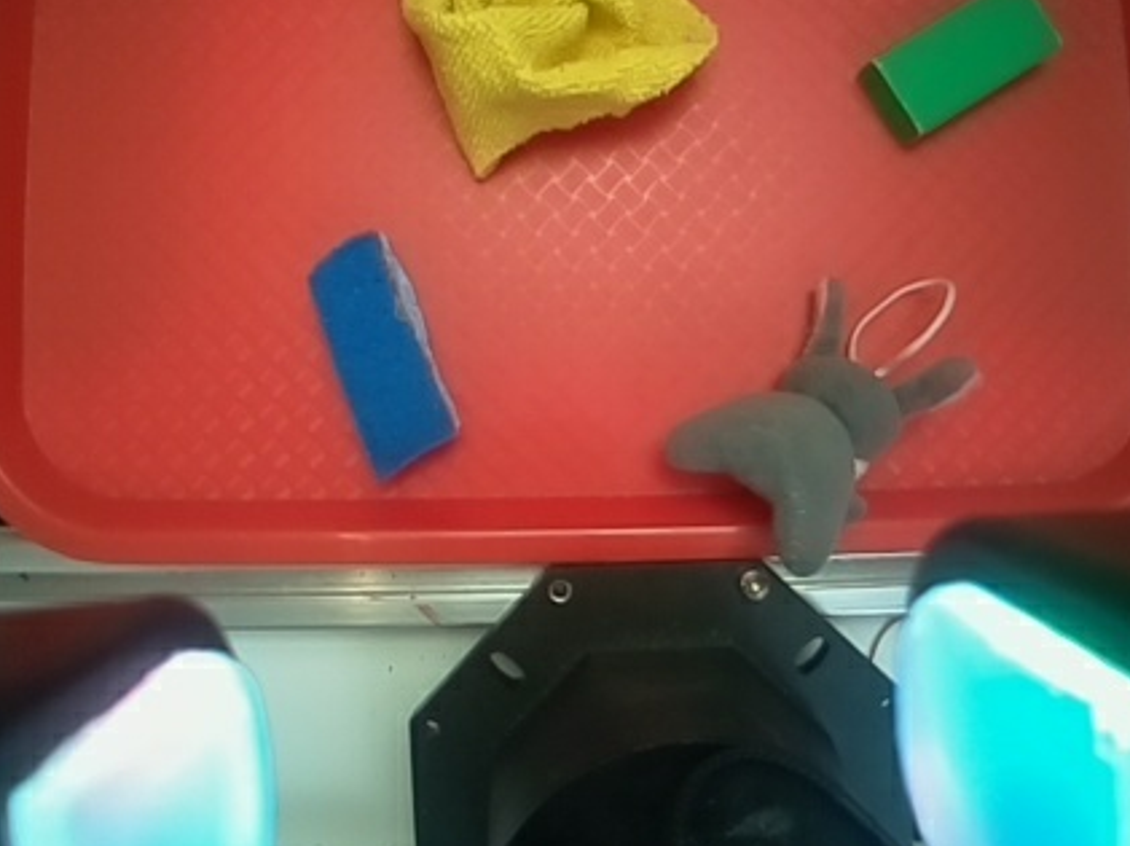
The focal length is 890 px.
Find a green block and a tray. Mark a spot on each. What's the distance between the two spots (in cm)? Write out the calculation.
Green block: pixel (959, 60), depth ≈ 28.6 cm
Tray: pixel (181, 87), depth ≈ 29.9 cm
Offset in the image plane ≈ 26.2 cm
Depth offset = 29.9 - 28.6 = 1.3 cm
Straight-line distance = √(offset in the image plane² + depth offset²) = √(26.2² + 1.3²) = 26.2 cm
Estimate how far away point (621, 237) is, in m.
0.292
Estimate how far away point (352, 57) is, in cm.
29.9
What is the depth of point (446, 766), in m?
0.260
